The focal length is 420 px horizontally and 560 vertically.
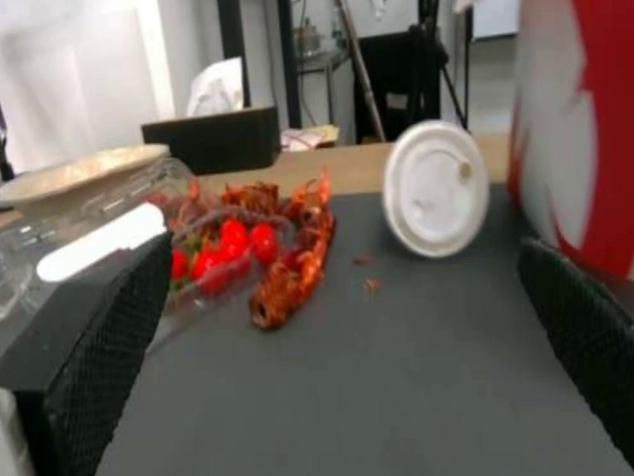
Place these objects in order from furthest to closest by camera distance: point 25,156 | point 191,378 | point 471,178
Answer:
point 25,156 > point 471,178 > point 191,378

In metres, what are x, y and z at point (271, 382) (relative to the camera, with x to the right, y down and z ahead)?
(-0.029, 0.070, 0.270)

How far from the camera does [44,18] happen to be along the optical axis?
0.81m

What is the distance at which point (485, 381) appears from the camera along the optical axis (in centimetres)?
24.8

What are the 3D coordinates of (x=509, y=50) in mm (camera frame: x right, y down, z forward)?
(1124, -824, 2433)

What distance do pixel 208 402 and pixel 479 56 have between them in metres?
2.60

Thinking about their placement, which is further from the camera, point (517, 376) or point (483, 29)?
point (483, 29)

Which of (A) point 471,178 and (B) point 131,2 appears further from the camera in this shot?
(B) point 131,2

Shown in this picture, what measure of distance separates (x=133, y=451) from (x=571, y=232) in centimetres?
29.1

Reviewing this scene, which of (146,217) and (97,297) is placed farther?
(146,217)

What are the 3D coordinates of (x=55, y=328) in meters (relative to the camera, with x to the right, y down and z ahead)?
(-0.049, 0.013, 0.078)

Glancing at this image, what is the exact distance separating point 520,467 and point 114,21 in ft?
2.63

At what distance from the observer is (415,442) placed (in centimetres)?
21.9

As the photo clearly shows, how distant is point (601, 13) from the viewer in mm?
224

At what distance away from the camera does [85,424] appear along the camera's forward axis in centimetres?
7.5

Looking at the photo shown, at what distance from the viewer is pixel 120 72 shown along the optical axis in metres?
0.77

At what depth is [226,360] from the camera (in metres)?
0.29

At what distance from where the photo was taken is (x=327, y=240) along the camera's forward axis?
409 mm

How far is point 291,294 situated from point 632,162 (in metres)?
0.22

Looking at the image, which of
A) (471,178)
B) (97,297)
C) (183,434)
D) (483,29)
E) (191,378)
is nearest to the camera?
(97,297)

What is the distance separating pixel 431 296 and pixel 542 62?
151mm

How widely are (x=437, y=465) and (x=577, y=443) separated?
0.07 m

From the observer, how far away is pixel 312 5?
103.51 inches
